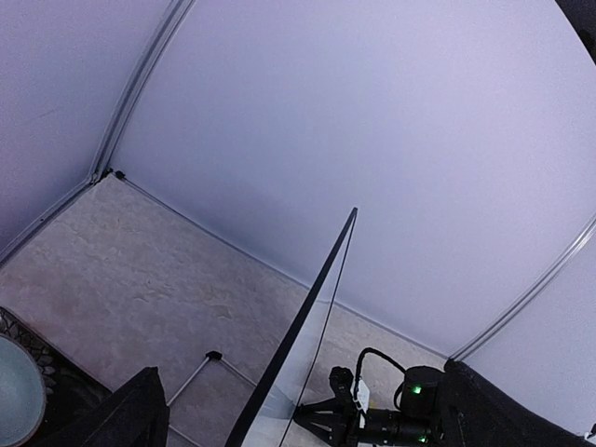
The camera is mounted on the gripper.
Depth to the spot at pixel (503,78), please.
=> 22.7in, roughly.
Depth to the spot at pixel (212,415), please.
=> 15.0in, roughly.
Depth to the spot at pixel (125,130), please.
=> 24.2in, roughly.
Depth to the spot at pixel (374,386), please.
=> 24.8in, roughly.
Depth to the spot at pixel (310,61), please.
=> 22.4in, roughly.
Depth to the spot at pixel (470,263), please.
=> 31.5in, roughly.
